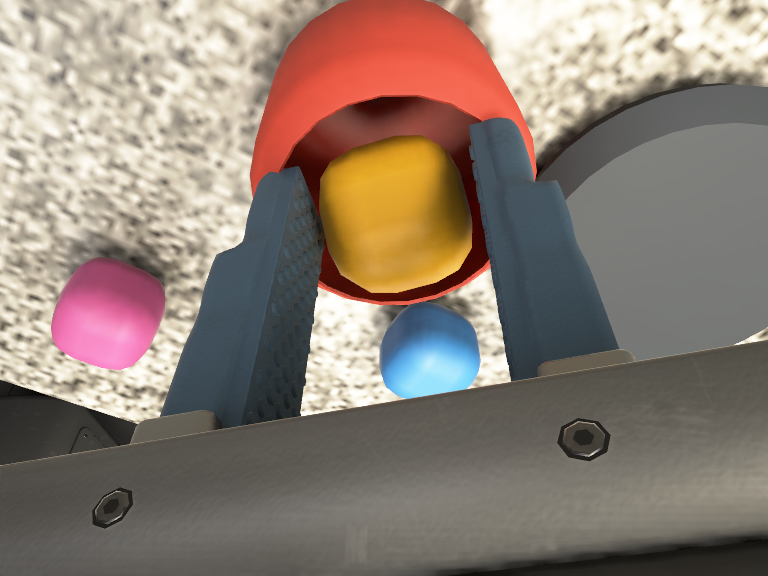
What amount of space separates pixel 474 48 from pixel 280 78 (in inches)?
1.93

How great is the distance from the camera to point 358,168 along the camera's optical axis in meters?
0.141

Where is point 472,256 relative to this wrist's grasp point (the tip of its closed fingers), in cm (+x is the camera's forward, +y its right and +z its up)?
(3.2, 2.3, -1.6)

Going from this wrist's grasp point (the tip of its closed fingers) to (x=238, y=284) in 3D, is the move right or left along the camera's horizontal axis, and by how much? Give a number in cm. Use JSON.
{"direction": "left", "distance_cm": 2.9}

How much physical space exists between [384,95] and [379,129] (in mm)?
62

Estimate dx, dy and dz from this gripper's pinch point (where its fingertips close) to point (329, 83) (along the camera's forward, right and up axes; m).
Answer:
(-0.013, -0.014, 0.019)

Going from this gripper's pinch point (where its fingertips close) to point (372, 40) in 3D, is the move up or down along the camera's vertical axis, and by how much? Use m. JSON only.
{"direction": "up", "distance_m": 0.030}

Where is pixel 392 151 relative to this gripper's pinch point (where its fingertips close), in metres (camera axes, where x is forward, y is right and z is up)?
(-0.012, 0.000, 0.004)

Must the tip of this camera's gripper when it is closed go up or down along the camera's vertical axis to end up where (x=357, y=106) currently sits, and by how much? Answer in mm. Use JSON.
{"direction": "up", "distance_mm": 29}

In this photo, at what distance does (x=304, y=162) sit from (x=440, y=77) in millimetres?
75

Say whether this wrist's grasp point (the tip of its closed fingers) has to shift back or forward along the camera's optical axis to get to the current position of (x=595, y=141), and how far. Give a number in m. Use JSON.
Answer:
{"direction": "forward", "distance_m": 0.042}

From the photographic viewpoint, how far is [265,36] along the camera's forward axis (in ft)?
0.608

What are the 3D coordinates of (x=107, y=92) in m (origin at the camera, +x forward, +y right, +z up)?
(0.196, -0.084, 0.059)

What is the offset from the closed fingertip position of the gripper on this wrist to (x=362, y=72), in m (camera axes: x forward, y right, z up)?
(-0.014, -0.007, 0.021)

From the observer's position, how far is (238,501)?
6.7 cm

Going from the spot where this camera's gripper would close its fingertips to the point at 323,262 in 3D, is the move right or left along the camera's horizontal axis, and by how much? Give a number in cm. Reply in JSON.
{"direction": "left", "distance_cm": 1.9}

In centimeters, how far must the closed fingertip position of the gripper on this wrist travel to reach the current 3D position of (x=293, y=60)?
4.2

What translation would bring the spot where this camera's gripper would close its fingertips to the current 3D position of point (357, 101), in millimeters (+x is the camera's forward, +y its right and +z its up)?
(-15, -8, 14)

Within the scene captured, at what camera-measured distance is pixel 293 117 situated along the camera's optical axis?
14.3cm

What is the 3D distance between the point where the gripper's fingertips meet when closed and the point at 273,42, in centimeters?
6.6
